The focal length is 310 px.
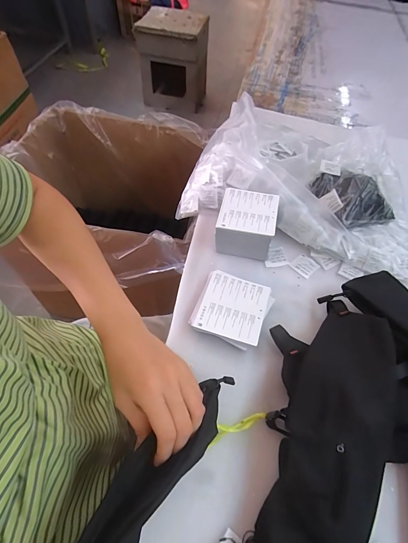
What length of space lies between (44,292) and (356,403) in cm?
85.9

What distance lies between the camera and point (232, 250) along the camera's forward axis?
51.7 cm

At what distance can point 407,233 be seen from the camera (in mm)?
534

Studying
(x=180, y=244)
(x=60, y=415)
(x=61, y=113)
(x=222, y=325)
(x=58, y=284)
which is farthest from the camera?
(x=61, y=113)

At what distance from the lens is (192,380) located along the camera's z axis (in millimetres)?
298

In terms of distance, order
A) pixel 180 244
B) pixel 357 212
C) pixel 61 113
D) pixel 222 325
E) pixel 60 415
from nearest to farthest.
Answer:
1. pixel 60 415
2. pixel 222 325
3. pixel 357 212
4. pixel 180 244
5. pixel 61 113

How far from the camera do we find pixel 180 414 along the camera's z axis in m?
0.27

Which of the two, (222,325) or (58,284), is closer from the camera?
(222,325)

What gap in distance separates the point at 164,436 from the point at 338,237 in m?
0.42

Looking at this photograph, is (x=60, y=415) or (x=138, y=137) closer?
(x=60, y=415)

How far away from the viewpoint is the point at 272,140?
0.68 meters

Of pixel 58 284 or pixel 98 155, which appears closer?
pixel 58 284

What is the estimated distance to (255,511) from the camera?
317mm

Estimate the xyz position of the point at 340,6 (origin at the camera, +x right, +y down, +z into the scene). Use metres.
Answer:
(0.625, -1.209, 1.419)

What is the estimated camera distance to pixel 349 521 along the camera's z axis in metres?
0.27

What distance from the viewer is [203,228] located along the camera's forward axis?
55.9cm

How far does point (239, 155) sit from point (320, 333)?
0.34 metres

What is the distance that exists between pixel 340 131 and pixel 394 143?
0.438 ft

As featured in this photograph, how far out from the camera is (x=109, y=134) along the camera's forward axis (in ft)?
3.73

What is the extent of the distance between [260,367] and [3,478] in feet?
0.92

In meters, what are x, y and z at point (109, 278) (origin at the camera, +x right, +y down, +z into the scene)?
(-0.109, 0.009, 0.359)

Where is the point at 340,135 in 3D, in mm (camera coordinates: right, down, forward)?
(342, -340, 766)

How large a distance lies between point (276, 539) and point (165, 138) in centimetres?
110.5
